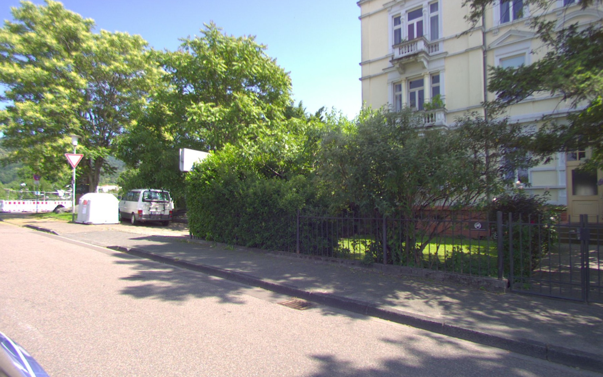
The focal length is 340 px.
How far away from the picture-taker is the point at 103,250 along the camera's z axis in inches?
393

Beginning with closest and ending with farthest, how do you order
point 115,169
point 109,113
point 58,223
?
point 58,223
point 109,113
point 115,169

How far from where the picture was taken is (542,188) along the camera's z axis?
14868 millimetres

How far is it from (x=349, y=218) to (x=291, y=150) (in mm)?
4606

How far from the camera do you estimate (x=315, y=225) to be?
27.3 feet

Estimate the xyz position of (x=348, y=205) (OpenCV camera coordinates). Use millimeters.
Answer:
(1137, 390, 8321)

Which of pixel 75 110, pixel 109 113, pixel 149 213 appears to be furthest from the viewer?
pixel 109 113

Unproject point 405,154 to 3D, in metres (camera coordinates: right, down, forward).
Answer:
(1.87, -0.60, 6.24)

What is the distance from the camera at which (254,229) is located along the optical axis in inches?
366

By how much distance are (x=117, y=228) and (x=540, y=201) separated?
1646 cm

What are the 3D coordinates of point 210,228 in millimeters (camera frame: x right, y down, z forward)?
(-2746, 1169, 10385)

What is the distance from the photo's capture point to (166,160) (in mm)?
18056

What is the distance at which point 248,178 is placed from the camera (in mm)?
9783

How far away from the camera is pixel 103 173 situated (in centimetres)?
2636

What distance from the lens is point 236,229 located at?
9596mm

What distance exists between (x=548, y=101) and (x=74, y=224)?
23.2 metres

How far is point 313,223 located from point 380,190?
201 cm

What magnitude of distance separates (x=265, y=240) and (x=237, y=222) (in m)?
1.21

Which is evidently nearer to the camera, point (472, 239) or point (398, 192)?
point (398, 192)

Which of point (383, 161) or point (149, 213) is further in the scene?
point (149, 213)

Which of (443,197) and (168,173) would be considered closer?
(443,197)

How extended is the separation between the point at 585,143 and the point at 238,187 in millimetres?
8148

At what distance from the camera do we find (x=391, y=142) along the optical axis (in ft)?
22.3
